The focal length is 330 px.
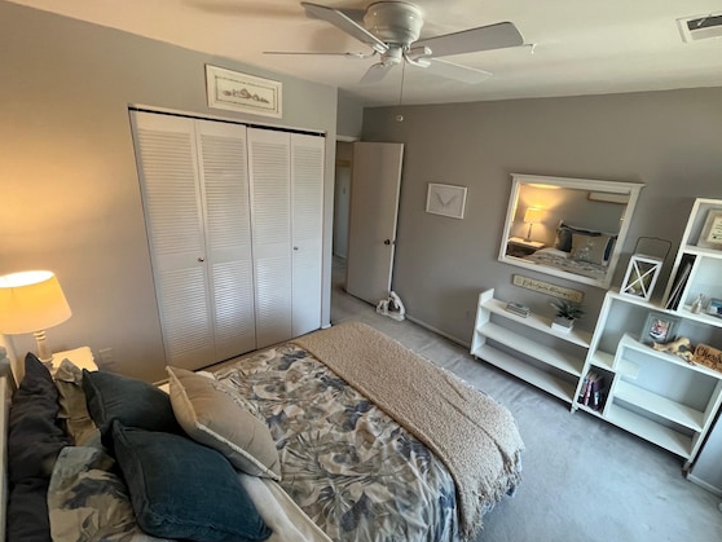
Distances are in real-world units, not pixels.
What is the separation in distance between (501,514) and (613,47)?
246 cm

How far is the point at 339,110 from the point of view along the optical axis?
152 inches

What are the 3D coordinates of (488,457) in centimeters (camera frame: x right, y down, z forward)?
(60, 87, 150)

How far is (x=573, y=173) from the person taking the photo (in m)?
2.54

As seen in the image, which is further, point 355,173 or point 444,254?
point 355,173

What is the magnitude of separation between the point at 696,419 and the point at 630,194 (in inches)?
61.6

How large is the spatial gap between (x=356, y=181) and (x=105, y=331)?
2916 millimetres

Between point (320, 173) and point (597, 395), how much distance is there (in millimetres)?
2930

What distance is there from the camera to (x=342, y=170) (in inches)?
245

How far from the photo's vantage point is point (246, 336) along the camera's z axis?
3.06 metres

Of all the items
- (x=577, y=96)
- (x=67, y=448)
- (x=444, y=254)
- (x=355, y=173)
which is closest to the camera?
(x=67, y=448)

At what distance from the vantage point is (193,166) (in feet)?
7.98

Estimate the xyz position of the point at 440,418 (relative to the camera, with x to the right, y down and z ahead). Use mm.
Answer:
(405, 742, 1640)

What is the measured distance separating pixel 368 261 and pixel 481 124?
2.05 meters

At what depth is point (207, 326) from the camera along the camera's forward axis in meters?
2.81

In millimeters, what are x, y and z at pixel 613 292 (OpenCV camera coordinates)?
(1809, 157, 2265)

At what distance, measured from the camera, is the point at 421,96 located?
3.08 m

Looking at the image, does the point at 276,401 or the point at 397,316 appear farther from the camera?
the point at 397,316

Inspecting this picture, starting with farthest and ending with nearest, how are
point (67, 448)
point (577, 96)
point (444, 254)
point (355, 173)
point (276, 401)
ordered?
point (355, 173)
point (444, 254)
point (577, 96)
point (276, 401)
point (67, 448)

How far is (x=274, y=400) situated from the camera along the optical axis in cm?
173

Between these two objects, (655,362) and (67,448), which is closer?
(67,448)

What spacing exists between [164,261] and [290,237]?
100 cm

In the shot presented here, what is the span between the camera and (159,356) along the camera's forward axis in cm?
262
